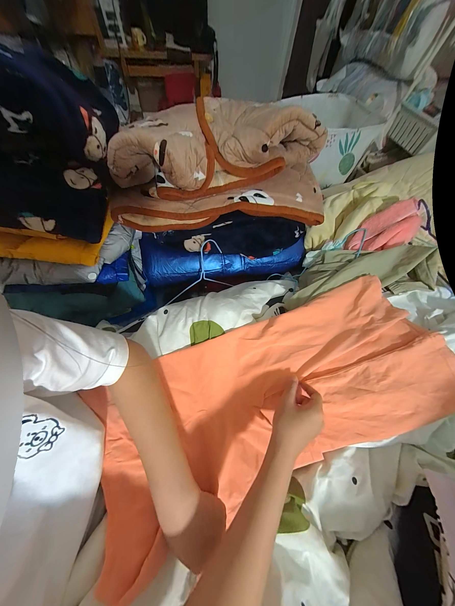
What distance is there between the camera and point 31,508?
0.206 meters

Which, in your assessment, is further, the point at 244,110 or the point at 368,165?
the point at 368,165

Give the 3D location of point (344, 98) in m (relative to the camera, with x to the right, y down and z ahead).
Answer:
(0.679, -1.186, 1.137)

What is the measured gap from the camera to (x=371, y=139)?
2.762 ft

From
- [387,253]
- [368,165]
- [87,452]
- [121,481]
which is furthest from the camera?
[368,165]

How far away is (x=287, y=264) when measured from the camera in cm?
58.9

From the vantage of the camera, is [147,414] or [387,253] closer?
[147,414]

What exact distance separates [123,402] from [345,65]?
2080 mm

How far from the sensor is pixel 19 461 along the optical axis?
193mm

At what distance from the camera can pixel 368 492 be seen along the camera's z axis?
325 millimetres

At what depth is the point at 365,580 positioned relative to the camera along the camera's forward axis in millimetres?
294

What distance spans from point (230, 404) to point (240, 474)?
11.1 centimetres

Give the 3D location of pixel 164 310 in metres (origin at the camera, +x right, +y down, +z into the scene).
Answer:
(-0.135, 0.015, 0.422)

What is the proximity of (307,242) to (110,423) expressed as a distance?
2.042ft

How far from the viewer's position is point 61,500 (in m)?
0.227

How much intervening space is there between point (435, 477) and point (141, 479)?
43.3 centimetres

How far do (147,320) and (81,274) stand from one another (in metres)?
0.149

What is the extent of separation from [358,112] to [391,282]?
1.078 meters

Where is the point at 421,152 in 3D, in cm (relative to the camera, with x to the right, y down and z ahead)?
(84.5, -65.7, 85.5)

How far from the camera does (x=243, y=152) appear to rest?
34.5 cm

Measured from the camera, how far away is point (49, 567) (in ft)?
0.693

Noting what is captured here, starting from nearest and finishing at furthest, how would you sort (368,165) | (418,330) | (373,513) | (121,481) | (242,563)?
1. (242,563)
2. (121,481)
3. (373,513)
4. (418,330)
5. (368,165)
